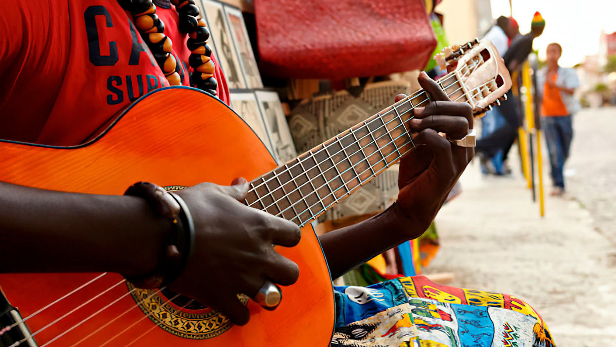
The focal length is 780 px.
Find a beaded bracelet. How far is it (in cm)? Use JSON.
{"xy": [174, 237], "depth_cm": 72.9}
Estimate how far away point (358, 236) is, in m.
1.027
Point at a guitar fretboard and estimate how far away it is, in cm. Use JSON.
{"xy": [344, 160], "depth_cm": 94.1}
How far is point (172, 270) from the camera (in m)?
0.732
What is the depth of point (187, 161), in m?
0.830
